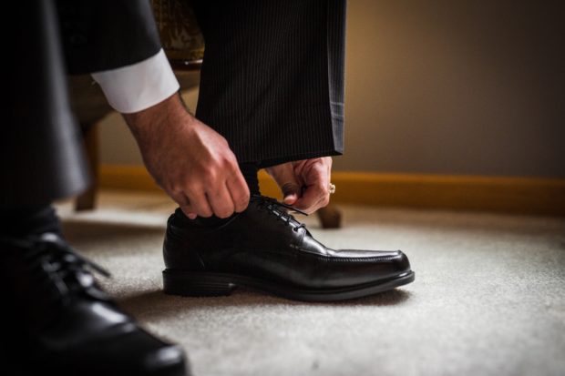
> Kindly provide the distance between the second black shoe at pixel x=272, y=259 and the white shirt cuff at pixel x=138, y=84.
My estimate is 265 millimetres.
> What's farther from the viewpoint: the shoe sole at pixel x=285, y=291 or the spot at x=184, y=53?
My answer is the spot at x=184, y=53.
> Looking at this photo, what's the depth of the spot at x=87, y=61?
Looks like 787 millimetres.
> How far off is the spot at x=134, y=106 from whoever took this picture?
840 millimetres, roughly.
